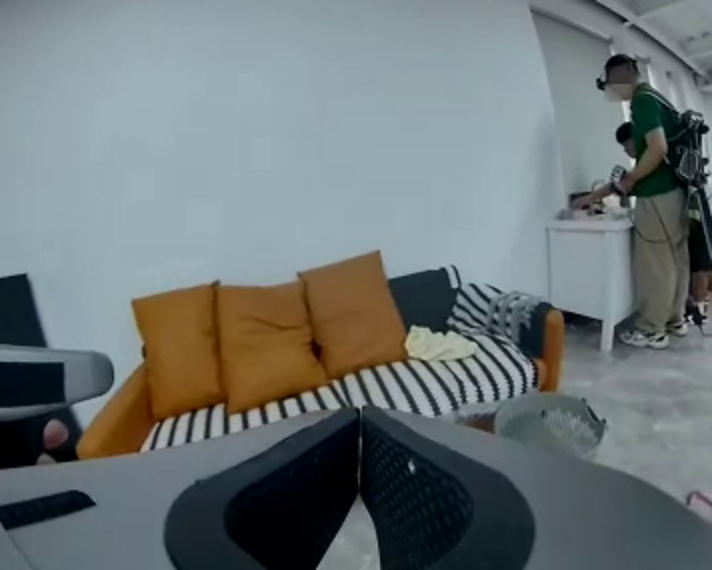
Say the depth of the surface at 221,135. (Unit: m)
1.16

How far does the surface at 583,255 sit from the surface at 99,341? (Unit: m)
2.64

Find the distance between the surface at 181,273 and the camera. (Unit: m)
1.21

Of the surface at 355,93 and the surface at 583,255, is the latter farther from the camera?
yes

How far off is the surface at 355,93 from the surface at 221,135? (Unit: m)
0.66

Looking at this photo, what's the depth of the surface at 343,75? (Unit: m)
1.26

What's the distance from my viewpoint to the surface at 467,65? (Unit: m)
1.43

